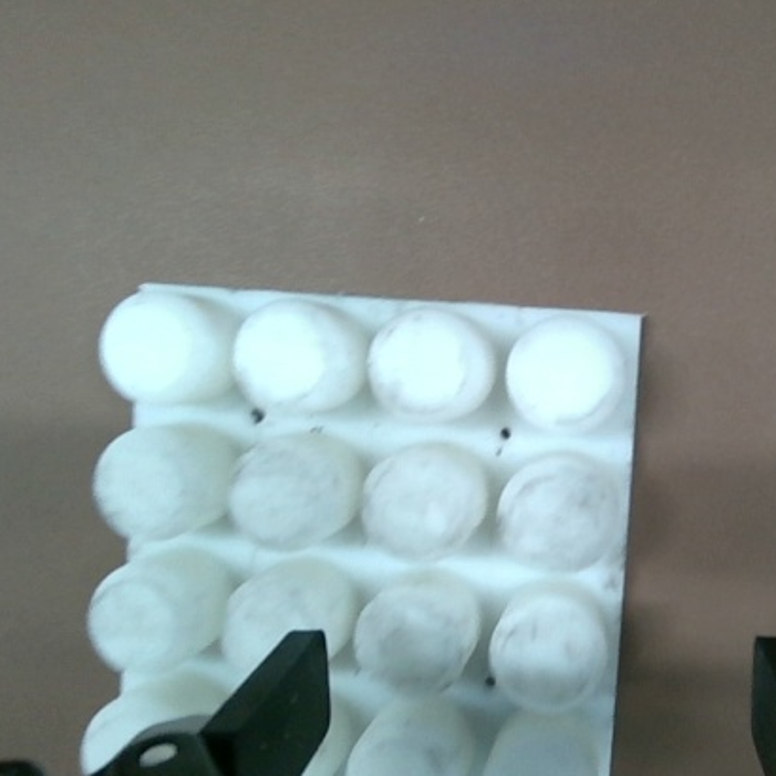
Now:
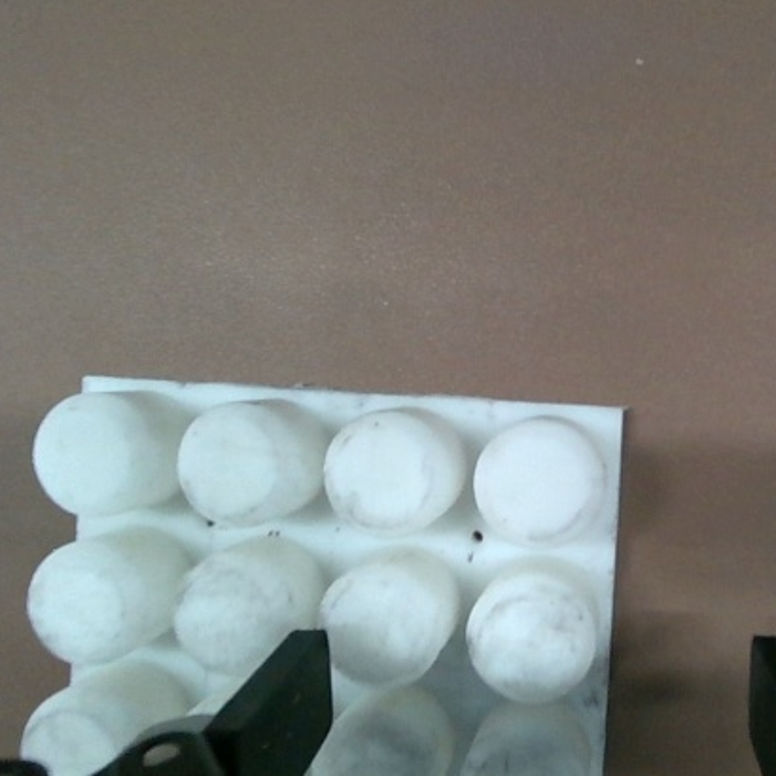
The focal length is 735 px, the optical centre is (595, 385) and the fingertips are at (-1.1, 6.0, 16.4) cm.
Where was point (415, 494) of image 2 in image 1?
[453, 381]
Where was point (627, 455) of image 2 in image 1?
[644, 359]
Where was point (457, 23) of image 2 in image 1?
out of view
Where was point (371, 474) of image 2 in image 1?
[413, 362]
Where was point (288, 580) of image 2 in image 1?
[333, 465]
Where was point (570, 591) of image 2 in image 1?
[593, 473]
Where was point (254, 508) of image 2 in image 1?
[305, 394]
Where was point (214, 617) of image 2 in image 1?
[267, 495]
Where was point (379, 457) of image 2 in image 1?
[420, 346]
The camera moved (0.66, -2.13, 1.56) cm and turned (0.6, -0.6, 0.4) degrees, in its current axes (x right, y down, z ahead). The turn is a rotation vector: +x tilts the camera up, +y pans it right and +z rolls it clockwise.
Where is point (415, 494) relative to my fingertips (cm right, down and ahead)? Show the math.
In image 1: (453, 381)
Lens distortion: small
With the camera's turn undone = (453, 381) rotated by (-0.6, 0.6, -0.4) degrees = (461, 390)
Disparity in y = 390 − 494 = -104 px
Pixels from centre = 390 − 385 = 5 px
Depth = (focal length × move down − pixels from centre × move ahead) ÷ disparity = (735 × (-2.13) − 5 × 1.56) ÷ (-104) = (-1565.55 − 7.8) ÷ (-104) = -1573.35 ÷ (-104) = 15.1 cm
Right of the camera = (x − centre x) × depth ÷ focal length = (415 − 595) × 15.1 ÷ 735 = -3.7 cm
Down from the camera = (y − centre y) × depth ÷ focal length = (494 − 385) × 15.1 ÷ 735 = 2.2 cm
Offset = (right, down, depth) − fingertips = (-3.7, 2.2, 15.1) − (-1.1, 6.0, 16.4) = (-2.6, -3.8, -1.3) cm
Between the fingers? no
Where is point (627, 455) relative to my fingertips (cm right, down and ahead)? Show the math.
In image 1: (644, 359)
Lens distortion: small
With the camera's turn undone = (644, 359) rotated by (-0.6, 0.6, -0.4) degrees = (652, 366)
Disparity in y = 366 − 455 = -89 px
Pixels from centre = 366 − 385 = -19 px
Depth = (focal length × move down − pixels from centre × move ahead) ÷ disparity = (735 × (-2.13) − (-19) × 1.56) ÷ (-89) = (-1565.55 − (-29.64)) ÷ (-89) = -1535.91 ÷ (-89) = 17.3 cm
Right of the camera = (x − centre x) × depth ÷ focal length = (627 − 595) × 17.3 ÷ 735 = 0.8 cm
Down from the camera = (y − centre y) × depth ÷ focal length = (455 − 385) × 17.3 ÷ 735 = 1.6 cm
Offset = (right, down, depth) − fingertips = (0.8, 1.6, 17.3) − (-1.1, 6.0, 16.4) = (1.9, -4.4, 0.9) cm
Between the fingers? no
